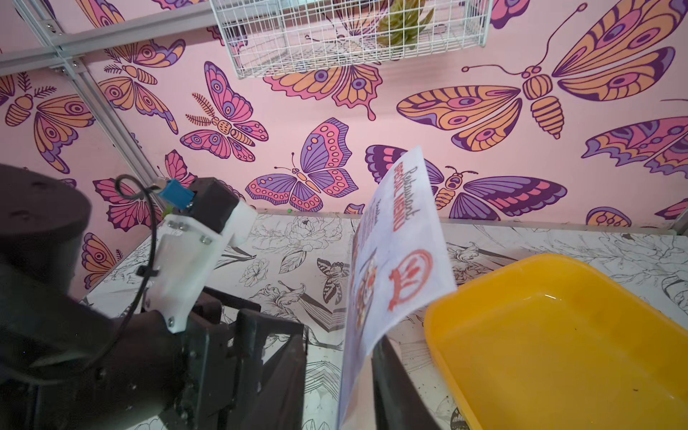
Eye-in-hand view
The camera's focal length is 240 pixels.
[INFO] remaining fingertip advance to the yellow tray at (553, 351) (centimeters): 14.5
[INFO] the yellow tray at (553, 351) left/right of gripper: right
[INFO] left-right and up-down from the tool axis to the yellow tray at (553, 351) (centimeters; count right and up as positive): [27.8, -20.5]
